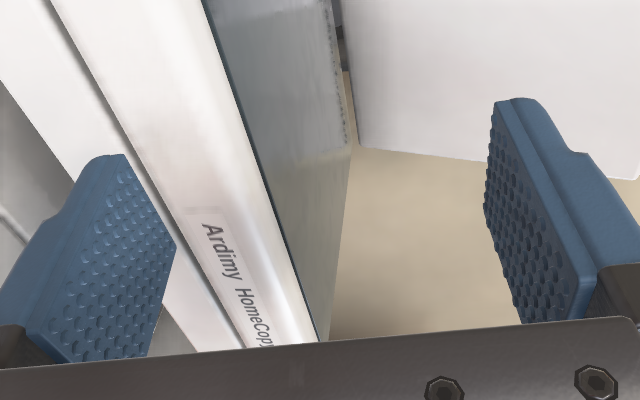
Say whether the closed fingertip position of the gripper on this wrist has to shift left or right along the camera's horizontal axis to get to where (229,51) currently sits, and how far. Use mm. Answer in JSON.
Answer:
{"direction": "left", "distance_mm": 29}

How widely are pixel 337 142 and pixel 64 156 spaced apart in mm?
224

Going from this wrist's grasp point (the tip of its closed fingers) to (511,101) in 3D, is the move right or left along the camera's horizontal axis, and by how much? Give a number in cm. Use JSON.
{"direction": "right", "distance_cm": 4.6}

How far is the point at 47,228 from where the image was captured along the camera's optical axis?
10.6 cm

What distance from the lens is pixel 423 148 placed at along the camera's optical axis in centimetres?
42.5

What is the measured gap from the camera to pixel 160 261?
13.5 cm

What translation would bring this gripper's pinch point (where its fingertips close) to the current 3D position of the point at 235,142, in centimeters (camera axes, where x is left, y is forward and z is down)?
(2.8, 4.0, -1.6)

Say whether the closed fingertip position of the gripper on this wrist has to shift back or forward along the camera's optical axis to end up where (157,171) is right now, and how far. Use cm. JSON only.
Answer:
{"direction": "forward", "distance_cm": 4.3}

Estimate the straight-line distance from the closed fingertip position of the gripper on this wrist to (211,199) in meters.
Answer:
0.064

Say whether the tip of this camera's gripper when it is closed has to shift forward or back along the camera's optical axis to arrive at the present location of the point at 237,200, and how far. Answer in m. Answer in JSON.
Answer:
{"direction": "forward", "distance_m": 0.051}

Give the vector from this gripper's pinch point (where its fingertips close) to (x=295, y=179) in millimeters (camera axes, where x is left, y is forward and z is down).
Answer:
(11, 113, -6)

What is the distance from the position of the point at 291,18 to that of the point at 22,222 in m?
0.159

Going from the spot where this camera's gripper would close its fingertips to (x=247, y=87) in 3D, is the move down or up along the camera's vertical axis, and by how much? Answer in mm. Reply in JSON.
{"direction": "up", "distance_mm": 37}

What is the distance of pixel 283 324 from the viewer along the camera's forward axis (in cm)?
24.5

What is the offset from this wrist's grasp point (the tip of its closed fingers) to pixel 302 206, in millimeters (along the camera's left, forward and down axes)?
(8, 126, 8)

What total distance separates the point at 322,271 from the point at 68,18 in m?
0.206

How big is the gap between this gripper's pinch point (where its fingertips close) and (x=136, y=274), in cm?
5.1

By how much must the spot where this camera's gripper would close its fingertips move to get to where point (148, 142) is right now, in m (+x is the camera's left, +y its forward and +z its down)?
(0.057, 0.033, -0.015)

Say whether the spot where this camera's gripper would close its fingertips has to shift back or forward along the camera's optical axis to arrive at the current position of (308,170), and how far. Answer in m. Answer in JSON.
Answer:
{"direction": "forward", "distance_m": 0.141}

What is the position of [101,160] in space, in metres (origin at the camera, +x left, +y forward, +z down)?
(0.055, 0.121, -0.010)
